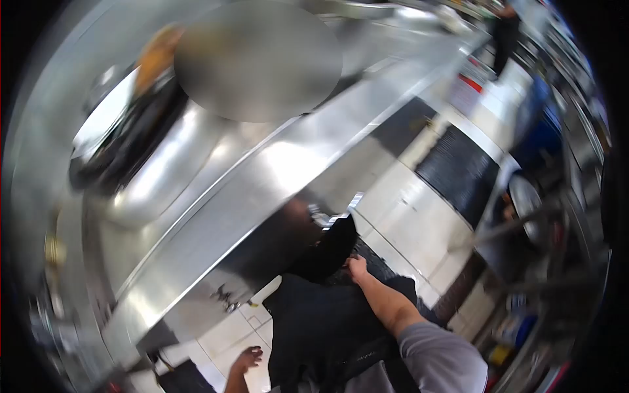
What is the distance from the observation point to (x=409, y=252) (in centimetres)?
87.7

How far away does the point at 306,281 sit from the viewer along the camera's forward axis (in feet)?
2.022

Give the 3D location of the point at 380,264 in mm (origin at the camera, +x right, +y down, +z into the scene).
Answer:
(338, 314, 889)

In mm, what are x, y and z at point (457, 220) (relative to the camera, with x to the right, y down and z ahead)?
(776, 115, 849)

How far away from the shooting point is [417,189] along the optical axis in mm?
992

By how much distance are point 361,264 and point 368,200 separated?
41.9cm

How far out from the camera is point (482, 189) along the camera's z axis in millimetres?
889

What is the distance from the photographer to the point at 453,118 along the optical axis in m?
1.182

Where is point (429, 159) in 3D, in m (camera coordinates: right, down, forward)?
(0.755, -0.253, 1.098)

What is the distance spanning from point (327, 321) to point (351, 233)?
35.0 cm

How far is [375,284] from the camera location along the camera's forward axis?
1.725ft

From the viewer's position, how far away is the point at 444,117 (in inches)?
46.35

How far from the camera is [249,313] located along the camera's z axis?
0.896 m

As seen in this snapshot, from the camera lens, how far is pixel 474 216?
84.2 centimetres
